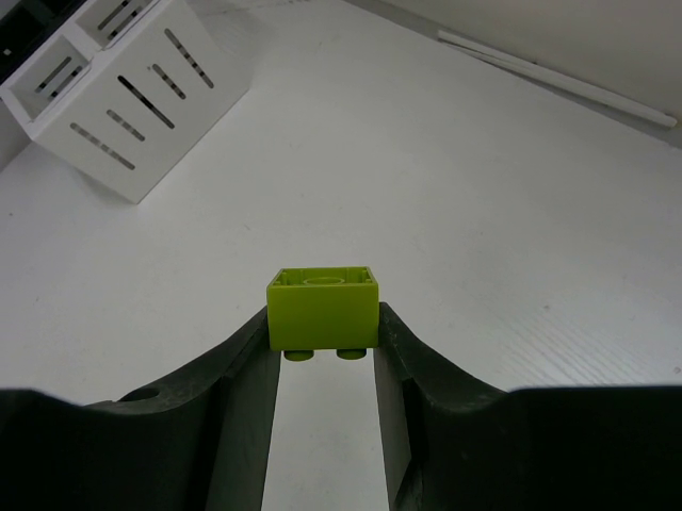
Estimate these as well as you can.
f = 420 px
Edge to edge, how wide is the yellow-green brick in centimetres? A rough figure will do.
3
The yellow-green brick — depth in centimetres? A rough figure will do.
12
